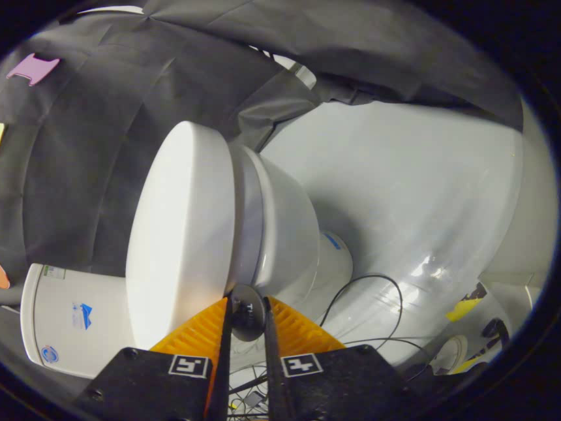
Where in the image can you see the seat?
[249, 207]

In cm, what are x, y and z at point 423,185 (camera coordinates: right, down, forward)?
(33.2, -6.9, 39.6)

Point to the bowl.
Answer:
(286, 233)

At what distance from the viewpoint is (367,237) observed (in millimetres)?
467

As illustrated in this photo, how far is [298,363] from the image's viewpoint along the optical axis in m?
0.063

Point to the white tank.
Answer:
[74, 318]

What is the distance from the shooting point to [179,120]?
748mm

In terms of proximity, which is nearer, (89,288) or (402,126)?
(89,288)

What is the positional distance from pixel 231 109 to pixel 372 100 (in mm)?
603

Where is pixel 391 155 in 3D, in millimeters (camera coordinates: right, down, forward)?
(300, -169, 487)

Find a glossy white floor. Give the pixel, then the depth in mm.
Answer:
[413,194], 410 mm

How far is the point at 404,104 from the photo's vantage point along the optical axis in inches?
18.54

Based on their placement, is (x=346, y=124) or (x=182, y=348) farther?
(x=346, y=124)

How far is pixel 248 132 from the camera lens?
939 mm

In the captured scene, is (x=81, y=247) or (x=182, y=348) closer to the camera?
(x=182, y=348)

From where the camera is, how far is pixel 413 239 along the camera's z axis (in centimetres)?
37.6

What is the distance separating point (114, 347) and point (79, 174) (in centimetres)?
77.3

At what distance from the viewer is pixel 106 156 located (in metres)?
0.616

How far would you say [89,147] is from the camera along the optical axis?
531 millimetres

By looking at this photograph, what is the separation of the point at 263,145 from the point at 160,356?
1.039 m

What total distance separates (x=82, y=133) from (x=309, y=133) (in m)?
0.921
